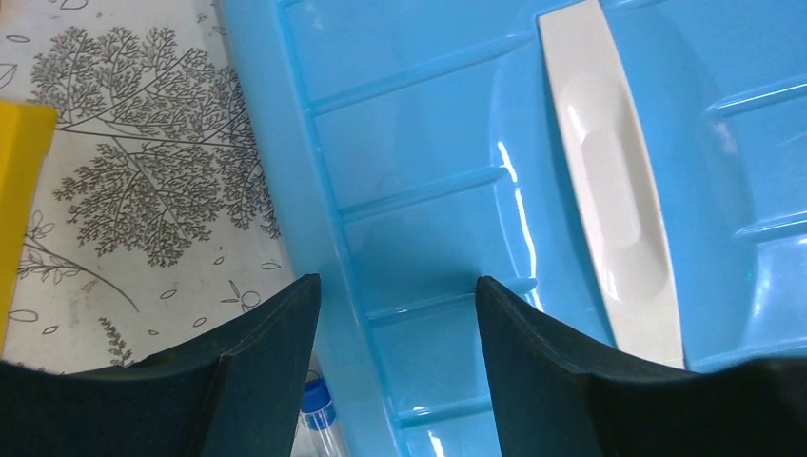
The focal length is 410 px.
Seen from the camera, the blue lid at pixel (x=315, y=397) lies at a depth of 6.5 inches.
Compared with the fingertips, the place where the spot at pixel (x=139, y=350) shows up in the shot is lower.
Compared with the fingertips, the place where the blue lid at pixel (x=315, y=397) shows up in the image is lower.
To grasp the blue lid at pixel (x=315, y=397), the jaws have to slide left.
